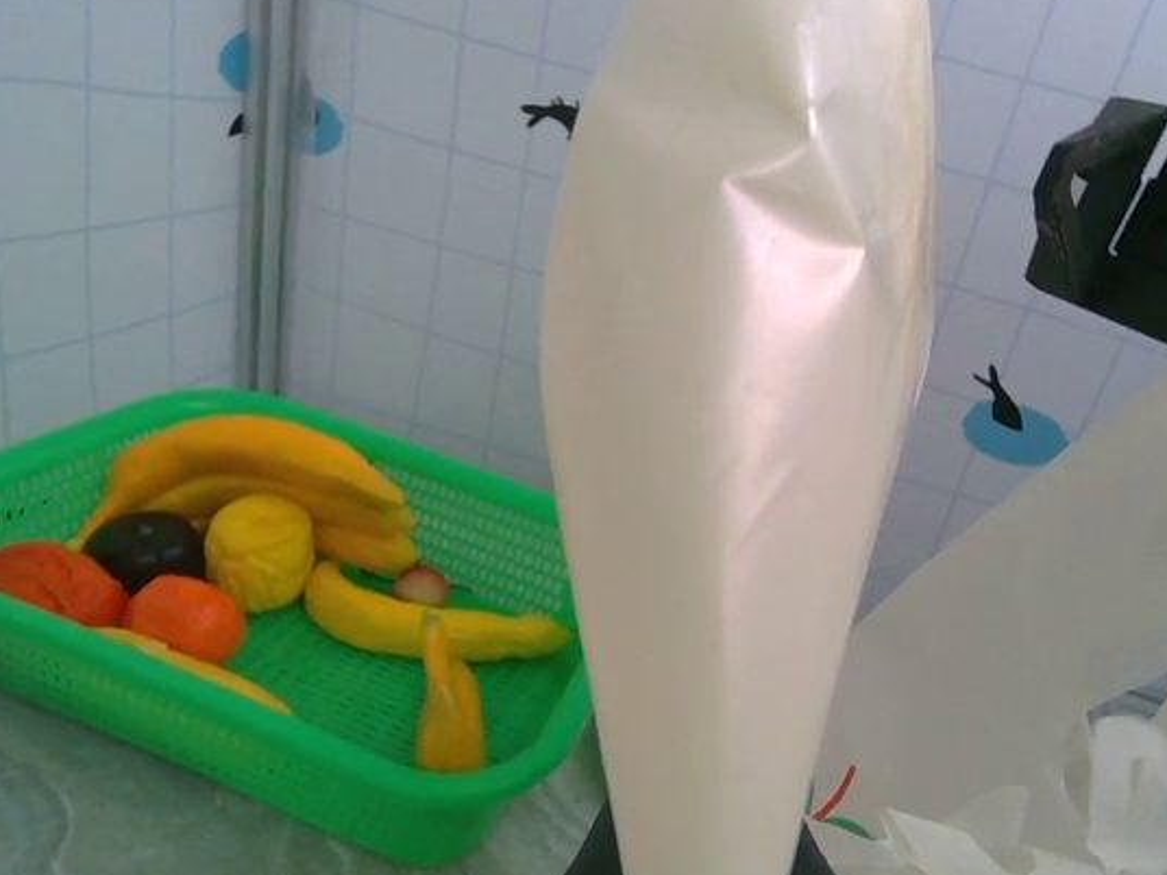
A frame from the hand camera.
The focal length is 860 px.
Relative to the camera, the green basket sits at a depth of 36 centimetres.
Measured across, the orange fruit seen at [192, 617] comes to 4 centimetres.
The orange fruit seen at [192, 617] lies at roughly 47 centimetres from the camera.
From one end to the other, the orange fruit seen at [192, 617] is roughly 6 centimetres.
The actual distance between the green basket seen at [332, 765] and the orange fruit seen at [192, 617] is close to 17 centimetres.
